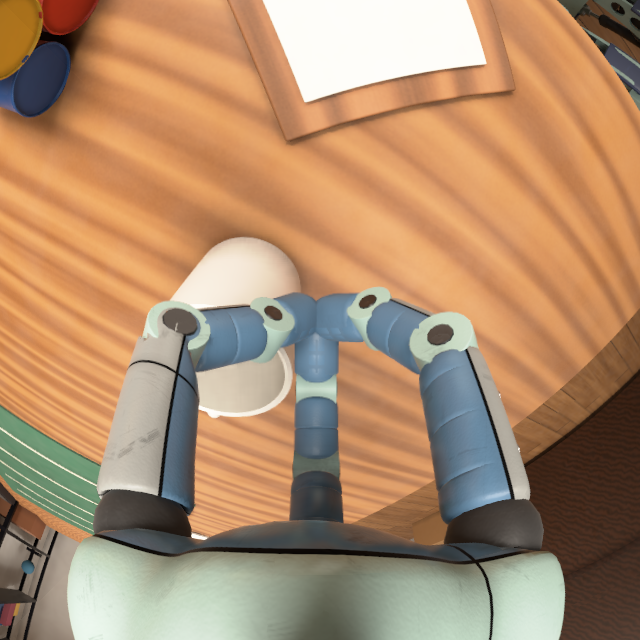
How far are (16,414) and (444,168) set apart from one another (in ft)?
2.535

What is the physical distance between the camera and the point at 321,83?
0.514ft

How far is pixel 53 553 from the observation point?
1.987 meters

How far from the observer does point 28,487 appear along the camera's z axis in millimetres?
748

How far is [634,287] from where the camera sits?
0.233m

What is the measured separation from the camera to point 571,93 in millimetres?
144

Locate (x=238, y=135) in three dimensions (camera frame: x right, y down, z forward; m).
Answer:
(-0.053, -0.120, 0.183)

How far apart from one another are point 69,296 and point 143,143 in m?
0.180

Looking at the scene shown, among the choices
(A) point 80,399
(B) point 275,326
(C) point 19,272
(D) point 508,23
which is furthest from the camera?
(A) point 80,399

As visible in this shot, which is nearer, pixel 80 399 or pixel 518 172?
pixel 518 172

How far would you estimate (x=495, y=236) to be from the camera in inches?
8.59

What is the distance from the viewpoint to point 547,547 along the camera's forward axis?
1.354 meters

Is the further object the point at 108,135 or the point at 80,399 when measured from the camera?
the point at 80,399

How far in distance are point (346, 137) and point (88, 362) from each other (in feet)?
1.172

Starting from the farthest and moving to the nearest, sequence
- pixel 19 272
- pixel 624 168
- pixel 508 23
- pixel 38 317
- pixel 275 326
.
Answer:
pixel 38 317 > pixel 19 272 > pixel 624 168 > pixel 508 23 > pixel 275 326

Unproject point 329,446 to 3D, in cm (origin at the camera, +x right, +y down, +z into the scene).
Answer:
(0.4, 4.8, 11.8)

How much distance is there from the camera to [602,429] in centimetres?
143.7

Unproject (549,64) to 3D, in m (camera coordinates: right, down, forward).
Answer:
(0.160, -0.178, 0.135)

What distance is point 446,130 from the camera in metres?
0.176

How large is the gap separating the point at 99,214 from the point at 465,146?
280 mm

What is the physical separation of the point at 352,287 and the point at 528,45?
23.1 centimetres

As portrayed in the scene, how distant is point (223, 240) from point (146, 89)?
128mm

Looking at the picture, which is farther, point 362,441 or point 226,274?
point 362,441
